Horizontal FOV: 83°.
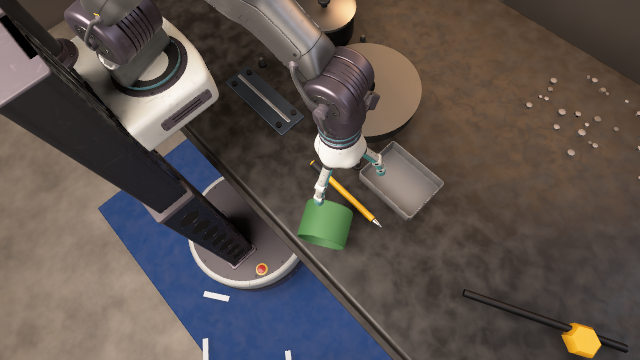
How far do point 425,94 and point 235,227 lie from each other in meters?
0.913

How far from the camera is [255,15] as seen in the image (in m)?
0.340

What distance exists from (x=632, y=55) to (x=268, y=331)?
2.221 metres

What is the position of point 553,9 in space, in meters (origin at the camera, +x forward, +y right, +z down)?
(1.968, 1.261, -0.921)

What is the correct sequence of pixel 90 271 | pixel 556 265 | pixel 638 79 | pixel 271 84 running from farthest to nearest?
pixel 638 79, pixel 90 271, pixel 271 84, pixel 556 265

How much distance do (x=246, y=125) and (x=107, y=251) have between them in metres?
1.233

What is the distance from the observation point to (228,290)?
1.665 m

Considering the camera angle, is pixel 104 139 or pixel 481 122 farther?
pixel 481 122

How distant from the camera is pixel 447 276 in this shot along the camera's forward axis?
0.847m

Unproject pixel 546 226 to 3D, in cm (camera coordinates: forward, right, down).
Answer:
(87.8, 54.6, 11.2)

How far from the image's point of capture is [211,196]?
1.583 metres

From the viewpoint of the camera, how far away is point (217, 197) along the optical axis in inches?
62.20

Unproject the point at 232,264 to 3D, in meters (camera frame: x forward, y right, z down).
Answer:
(1.428, -0.343, 0.331)

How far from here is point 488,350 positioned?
785 millimetres

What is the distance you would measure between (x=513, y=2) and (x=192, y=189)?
211.9 centimetres

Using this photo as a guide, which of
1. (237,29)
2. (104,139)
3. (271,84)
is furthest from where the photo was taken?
(237,29)

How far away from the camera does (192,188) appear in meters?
1.051

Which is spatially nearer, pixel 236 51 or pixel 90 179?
pixel 236 51

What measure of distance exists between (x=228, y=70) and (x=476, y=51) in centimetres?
74.7

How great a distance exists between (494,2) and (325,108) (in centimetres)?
105.3

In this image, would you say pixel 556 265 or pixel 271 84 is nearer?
pixel 556 265

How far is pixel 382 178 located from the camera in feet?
3.103

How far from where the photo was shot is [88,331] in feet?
5.418
